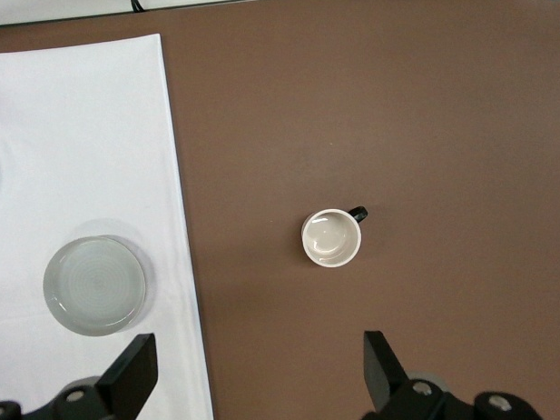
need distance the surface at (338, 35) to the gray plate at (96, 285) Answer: approximately 632 millimeters
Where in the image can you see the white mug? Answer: (332, 237)
